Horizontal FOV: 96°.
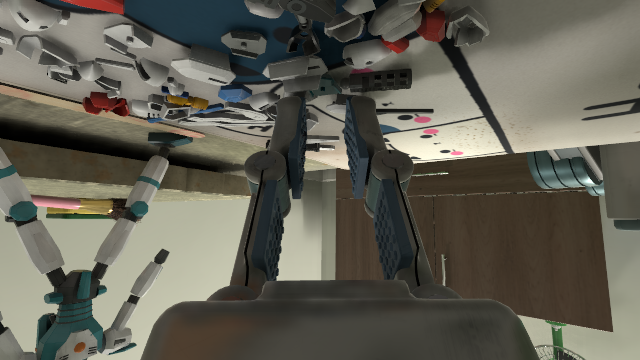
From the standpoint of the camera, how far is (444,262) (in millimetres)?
1285

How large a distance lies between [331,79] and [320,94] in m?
0.015

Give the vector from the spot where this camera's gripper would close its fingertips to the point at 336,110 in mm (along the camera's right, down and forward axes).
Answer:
(6, -16, 17)

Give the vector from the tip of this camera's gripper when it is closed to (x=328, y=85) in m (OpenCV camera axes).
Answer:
(0.001, -0.022, -0.005)

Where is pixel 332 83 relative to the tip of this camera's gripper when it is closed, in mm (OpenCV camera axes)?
(2, -21, -9)

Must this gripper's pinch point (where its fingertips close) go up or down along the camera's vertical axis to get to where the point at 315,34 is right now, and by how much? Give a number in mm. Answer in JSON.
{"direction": "up", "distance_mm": 28}

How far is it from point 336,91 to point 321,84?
0.033 ft

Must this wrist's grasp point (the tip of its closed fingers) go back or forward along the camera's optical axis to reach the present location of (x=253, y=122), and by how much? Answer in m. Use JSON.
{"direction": "forward", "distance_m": 0.048}

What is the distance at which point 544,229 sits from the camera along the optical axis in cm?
111.0

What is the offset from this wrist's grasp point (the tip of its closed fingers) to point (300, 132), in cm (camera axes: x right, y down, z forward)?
(-1.1, 0.1, -1.7)

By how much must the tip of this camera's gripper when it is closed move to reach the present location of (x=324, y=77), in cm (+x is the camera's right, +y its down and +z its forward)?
(-0.1, -2.4, -1.0)

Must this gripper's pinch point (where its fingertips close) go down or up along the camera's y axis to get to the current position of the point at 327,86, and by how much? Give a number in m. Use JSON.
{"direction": "up", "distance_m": 0.022}

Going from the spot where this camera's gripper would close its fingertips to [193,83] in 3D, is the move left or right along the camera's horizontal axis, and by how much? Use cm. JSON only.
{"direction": "left", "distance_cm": 6.4}

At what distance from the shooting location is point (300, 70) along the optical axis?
0.110 m

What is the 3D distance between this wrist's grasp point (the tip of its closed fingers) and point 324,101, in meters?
0.033

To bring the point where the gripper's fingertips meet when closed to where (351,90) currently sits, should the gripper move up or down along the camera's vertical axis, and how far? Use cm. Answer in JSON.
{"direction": "up", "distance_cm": 1.9}

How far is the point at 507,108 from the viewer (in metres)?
0.165

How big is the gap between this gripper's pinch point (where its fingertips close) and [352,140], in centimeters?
1.6

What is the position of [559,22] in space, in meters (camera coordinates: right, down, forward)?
(0.077, -0.050, 0.093)
